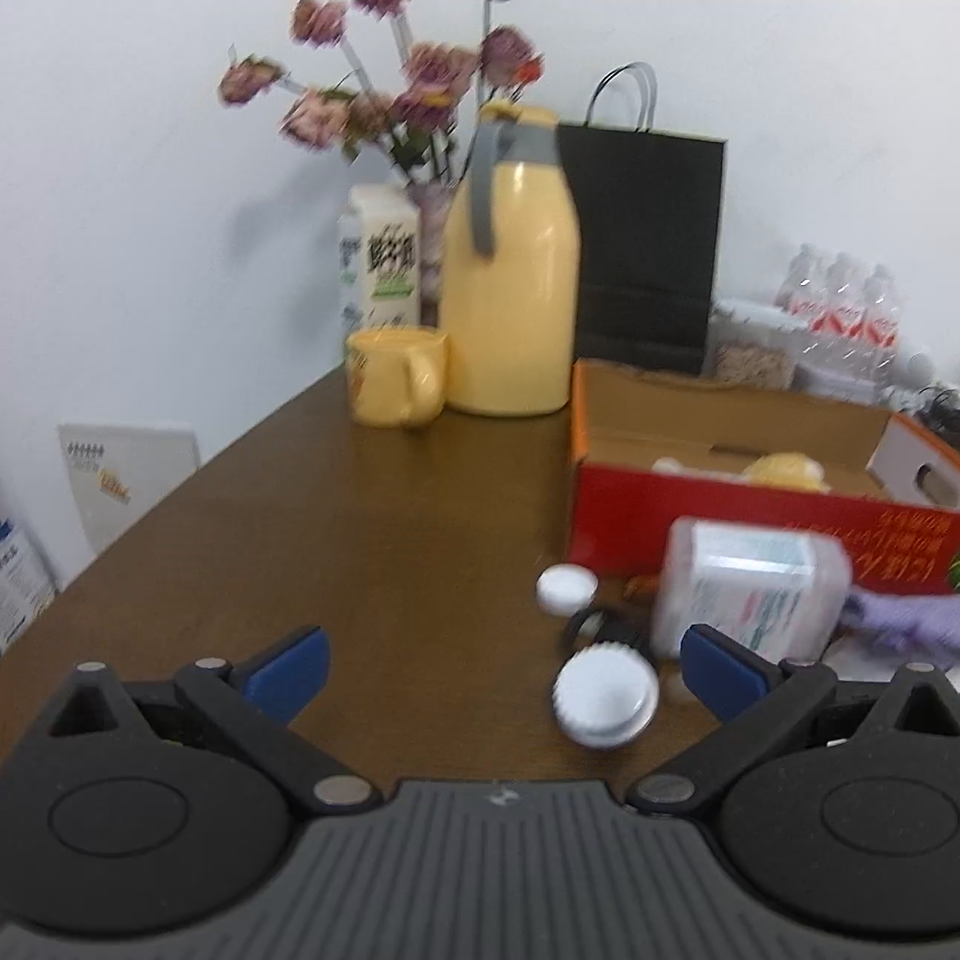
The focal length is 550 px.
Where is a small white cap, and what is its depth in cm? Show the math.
Position in the image: (567, 589)
Opposite edges: (536, 581), (593, 600)
Size in pixels = sqrt((593 - 536)^2 + (600 - 581)^2) = 60 px
Real size ≈ 3.2 cm
Depth = focal length * real size / size in pixels = 550 * 3.2 / 60 = 29.3 cm
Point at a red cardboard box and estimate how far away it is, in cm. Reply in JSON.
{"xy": [768, 504], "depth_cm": 27.1}
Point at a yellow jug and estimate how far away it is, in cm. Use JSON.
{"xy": [514, 281], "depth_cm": 49.2}
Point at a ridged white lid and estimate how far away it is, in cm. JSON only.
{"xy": [606, 702], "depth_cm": 20.1}
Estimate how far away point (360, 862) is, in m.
0.046
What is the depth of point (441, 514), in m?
0.372
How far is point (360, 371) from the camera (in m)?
0.495
